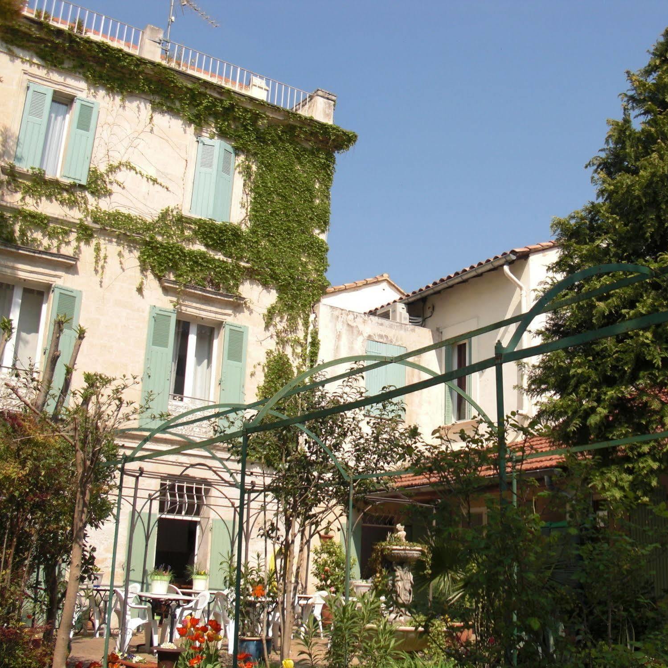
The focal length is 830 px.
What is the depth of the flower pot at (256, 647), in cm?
831.2
